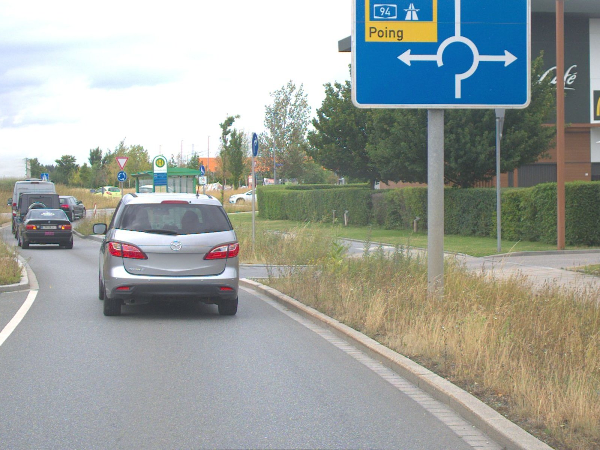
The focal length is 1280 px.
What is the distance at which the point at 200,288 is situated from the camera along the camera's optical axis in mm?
15597

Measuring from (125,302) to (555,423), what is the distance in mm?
8446

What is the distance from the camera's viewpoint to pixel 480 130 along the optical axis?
37294 millimetres

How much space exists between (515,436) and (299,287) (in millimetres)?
12658

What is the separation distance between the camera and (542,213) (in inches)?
1319

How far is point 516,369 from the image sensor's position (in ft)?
33.6

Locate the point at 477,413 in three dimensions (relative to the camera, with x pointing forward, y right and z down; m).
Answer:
(8.70, 1.20, 1.27)

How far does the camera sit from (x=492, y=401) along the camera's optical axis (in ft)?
30.1

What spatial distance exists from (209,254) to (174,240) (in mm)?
451

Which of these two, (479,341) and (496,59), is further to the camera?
(496,59)

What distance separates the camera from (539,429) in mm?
8012

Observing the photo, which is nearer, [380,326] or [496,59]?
[380,326]

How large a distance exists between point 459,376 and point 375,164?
37780 millimetres

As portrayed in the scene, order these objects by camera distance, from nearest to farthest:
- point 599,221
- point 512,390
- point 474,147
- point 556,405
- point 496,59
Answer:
point 556,405, point 512,390, point 496,59, point 599,221, point 474,147

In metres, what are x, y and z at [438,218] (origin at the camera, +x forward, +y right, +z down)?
(40.65, 4.38, -0.22)

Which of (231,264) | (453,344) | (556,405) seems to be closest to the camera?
(556,405)

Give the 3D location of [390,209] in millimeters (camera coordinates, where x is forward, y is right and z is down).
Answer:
(46307, 3256, -551)

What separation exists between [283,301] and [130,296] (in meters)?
4.43

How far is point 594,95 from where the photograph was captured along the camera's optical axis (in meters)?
56.3

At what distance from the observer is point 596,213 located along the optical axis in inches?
1200

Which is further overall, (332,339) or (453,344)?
(332,339)

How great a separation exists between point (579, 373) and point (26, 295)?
39.0 ft

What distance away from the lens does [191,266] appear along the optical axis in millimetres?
15726
